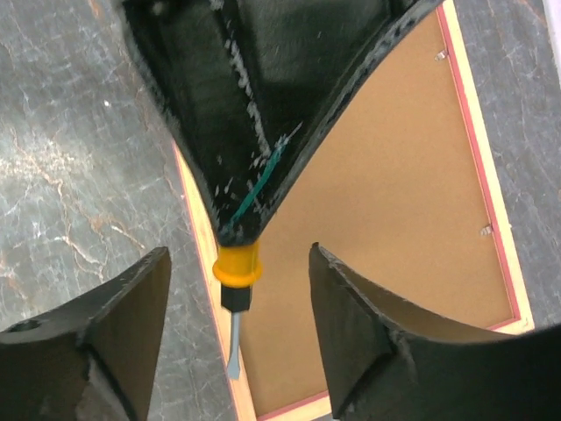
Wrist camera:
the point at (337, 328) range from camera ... 107 millimetres
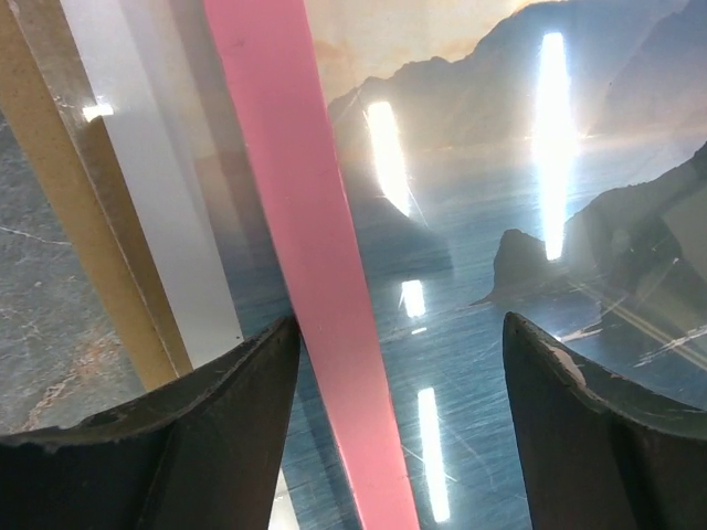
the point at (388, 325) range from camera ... 165 millimetres
